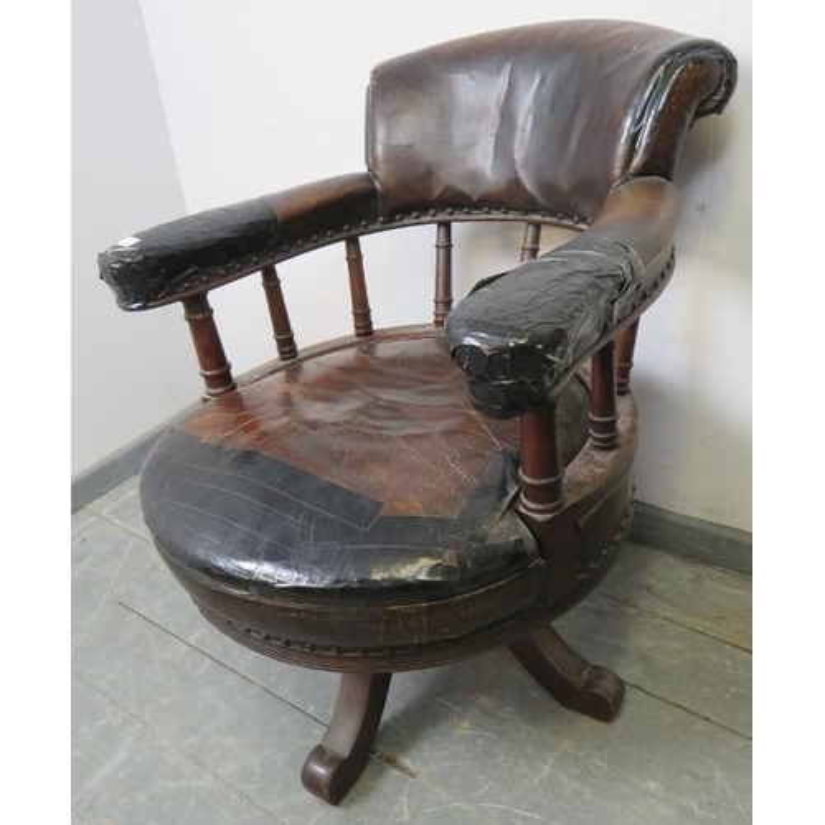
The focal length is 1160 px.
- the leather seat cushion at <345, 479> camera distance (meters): 1.24
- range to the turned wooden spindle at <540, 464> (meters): 1.13
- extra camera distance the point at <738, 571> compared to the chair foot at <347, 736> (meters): 0.28
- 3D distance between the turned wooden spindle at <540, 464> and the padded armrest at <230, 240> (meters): 0.50
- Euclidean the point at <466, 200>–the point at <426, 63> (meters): 0.18
